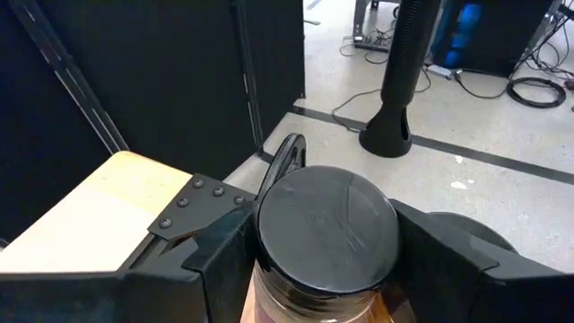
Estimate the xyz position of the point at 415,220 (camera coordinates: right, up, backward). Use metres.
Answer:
(0.037, -0.016, -0.084)

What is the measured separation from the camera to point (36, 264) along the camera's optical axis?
0.721 feet

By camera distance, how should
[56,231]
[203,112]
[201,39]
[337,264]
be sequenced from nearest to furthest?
[337,264] < [56,231] < [201,39] < [203,112]

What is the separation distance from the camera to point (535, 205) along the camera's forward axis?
1.201 meters

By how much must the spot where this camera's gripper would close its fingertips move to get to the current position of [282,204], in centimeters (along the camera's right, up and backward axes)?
(-1.2, 0.6, 1.7)

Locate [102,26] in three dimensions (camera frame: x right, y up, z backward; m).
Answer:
(-0.419, 0.309, -0.645)

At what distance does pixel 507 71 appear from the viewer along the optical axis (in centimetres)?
183.2

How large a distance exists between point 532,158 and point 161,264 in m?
1.772

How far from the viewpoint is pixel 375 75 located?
1.930m

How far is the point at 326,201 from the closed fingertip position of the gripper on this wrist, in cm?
1.8

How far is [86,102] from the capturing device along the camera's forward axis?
2.222 ft

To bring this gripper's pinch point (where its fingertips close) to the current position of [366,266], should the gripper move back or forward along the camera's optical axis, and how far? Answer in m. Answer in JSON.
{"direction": "back", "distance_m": 0.028}

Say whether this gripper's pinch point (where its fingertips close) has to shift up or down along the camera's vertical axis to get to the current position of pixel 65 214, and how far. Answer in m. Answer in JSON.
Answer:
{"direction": "down", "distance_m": 0.025}

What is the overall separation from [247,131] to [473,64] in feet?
5.220

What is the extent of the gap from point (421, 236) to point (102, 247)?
24.0 centimetres

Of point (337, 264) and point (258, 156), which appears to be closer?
point (337, 264)

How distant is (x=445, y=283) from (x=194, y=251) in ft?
0.196

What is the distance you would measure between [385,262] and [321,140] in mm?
1460

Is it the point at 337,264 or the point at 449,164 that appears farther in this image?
the point at 449,164

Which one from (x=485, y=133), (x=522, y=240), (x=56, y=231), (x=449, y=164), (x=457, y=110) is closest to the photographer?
(x=56, y=231)

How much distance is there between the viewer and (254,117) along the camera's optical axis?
1.319 metres

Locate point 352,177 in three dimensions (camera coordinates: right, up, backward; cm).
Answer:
(2.2, -0.4, -10.0)

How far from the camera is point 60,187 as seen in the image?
0.722 m

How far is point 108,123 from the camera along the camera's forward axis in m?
0.735

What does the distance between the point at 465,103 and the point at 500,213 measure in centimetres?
76.5

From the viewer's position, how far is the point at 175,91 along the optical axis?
34.72 inches

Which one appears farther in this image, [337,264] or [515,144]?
[515,144]
